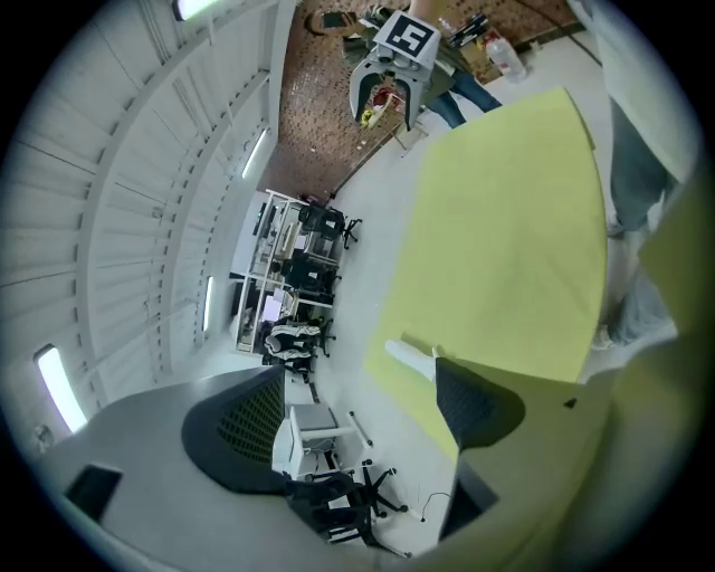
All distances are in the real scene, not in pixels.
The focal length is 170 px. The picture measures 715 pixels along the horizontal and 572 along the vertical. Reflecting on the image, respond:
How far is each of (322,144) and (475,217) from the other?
4453 mm

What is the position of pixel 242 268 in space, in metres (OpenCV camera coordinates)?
(-4.319, -0.538, 5.553)

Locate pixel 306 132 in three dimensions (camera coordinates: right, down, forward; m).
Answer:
(-1.172, -3.382, 2.939)

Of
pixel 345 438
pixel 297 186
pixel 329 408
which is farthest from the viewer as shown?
pixel 297 186

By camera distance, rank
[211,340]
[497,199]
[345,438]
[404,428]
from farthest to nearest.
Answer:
[211,340]
[345,438]
[404,428]
[497,199]

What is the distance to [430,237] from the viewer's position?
50.8 centimetres

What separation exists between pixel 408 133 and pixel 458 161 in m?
2.850

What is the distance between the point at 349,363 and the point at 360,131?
423.6cm

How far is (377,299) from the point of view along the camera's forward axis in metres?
2.008

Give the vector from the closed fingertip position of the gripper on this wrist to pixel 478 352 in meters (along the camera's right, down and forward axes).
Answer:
(0.245, 0.094, 0.189)

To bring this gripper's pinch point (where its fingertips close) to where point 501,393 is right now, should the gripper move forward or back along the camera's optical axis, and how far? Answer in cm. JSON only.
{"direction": "back", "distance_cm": 6.8}

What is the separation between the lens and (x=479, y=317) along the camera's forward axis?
0.318m

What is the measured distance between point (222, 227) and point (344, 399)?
3.916m

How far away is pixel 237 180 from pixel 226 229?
1131 mm

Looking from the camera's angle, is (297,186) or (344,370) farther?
(297,186)

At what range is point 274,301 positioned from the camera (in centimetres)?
319.9

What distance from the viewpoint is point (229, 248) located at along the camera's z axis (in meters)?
3.386

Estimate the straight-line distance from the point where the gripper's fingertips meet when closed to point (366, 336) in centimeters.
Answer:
197.4

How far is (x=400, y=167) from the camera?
2.245m

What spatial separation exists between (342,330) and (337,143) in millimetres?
3995

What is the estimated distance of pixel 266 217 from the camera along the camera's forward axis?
3.353 meters

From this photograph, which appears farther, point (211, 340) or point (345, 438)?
point (211, 340)

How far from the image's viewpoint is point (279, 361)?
287.2 centimetres

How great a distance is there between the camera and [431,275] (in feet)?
1.552

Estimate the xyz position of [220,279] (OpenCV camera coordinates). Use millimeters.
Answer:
(-3333, -78, 3400)

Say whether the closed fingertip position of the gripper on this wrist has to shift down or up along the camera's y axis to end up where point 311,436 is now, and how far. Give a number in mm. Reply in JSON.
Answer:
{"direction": "down", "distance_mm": 1464}

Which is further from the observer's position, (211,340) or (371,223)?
(211,340)
